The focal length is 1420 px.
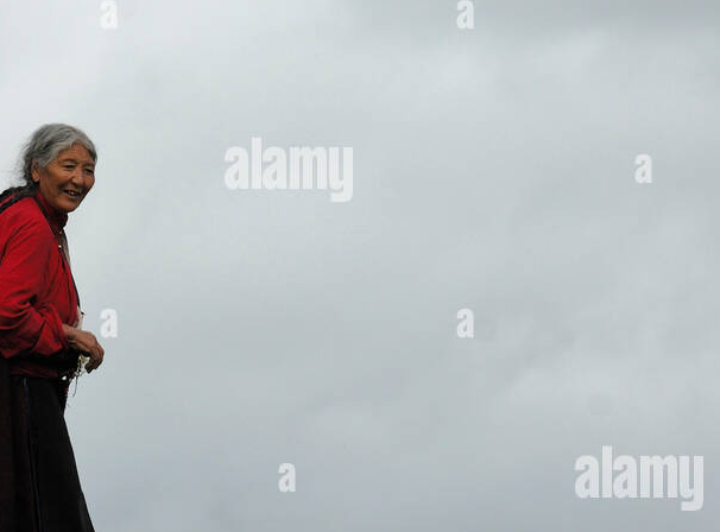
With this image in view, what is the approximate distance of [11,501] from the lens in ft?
27.9

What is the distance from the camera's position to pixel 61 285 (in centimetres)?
878

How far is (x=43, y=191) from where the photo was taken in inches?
341

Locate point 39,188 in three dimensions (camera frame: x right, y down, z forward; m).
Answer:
(-1.99, -0.48, 8.70)

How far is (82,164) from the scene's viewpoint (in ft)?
28.2

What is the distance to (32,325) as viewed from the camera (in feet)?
27.8

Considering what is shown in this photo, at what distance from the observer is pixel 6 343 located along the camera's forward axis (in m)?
8.57

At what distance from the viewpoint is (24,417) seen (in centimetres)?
873

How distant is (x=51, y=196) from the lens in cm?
862

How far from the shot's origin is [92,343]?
347 inches
